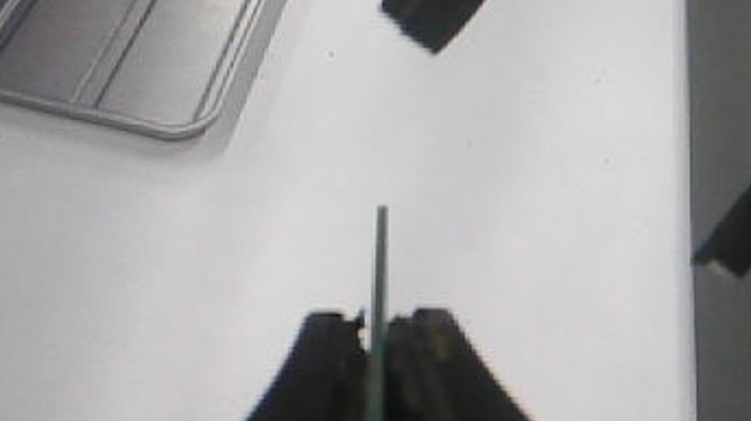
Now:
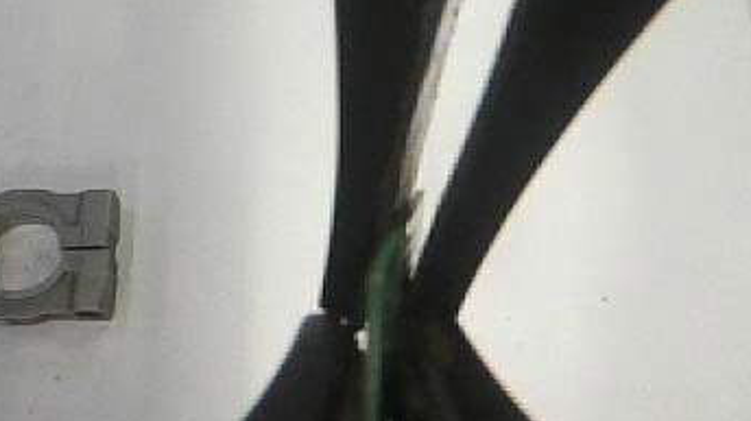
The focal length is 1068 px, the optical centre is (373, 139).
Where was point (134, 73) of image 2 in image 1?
[25, 330]
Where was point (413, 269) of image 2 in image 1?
moved
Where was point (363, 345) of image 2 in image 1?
on the gripper
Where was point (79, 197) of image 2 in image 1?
out of view
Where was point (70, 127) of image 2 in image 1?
out of view
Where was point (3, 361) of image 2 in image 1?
out of view
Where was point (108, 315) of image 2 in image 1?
out of view
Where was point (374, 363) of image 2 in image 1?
on the gripper
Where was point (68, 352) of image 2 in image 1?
out of view
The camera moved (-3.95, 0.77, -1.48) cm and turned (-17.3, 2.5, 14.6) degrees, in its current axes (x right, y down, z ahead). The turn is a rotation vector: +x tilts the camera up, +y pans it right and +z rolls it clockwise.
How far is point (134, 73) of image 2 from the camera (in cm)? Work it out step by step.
In image 1: (25, 330)
Lens distortion: small
Without the rotation = (25, 330) rotated by (17.3, -2.5, -14.6) degrees = (-1, 96)
Disparity in x = -1 - 134 = -135 px
Pixels from centre = -1 - 373 = -374 px
Depth = (focal length × move right - pixels from centre × move ahead) / disparity = (1068 × (-3.95) - (-374) × (-1.48)) / (-135) = (-4218.6 - 553.52) / (-135) = -4772.12 / (-135) = 35.3 cm
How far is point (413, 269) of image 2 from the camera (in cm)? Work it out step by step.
In image 1: it moved, so can't triangulate
Depth by eye ≈ 13.7 cm
